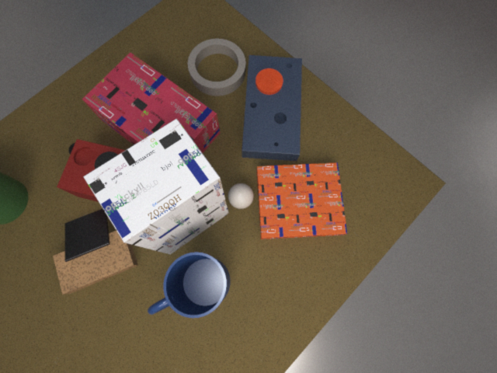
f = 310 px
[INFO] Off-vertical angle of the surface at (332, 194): 90 deg
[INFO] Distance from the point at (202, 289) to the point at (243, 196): 0.152 m
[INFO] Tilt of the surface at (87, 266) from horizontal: 0 deg
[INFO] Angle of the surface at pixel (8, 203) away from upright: 2 deg
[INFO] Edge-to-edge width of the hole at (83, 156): 0.029 m
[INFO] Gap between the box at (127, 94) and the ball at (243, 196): 0.079 m
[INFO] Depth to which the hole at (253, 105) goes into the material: 0.010 m
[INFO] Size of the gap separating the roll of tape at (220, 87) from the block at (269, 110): 0.005 m
